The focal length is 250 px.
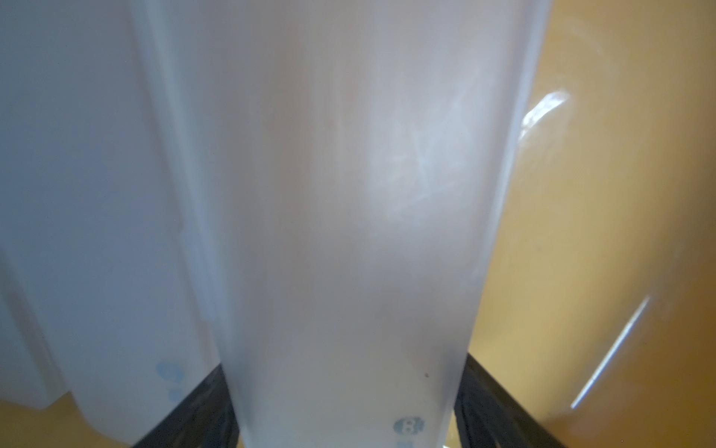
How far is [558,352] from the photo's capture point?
96 millimetres

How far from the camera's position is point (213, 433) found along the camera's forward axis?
7.2 centimetres

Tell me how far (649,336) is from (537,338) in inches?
1.36

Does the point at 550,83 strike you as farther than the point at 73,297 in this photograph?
No

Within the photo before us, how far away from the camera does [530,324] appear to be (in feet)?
0.305

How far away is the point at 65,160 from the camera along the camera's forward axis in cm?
6.9

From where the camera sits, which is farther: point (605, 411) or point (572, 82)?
point (605, 411)

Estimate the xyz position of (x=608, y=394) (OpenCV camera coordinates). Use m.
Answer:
(0.100, 0.064, 0.098)

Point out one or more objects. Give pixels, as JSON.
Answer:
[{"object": "frosted pencil case", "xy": [348, 232]}]

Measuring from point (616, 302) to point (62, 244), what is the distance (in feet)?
0.608

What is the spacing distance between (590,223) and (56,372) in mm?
212

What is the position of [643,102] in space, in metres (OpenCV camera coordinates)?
(0.075, -0.029, 0.065)

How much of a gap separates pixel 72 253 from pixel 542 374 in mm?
175

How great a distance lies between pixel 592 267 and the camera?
3.24 inches

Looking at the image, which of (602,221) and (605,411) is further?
(605,411)

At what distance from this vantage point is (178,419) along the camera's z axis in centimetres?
6.2

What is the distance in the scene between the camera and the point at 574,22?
2.42 inches

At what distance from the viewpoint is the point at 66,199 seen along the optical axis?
7.4 cm
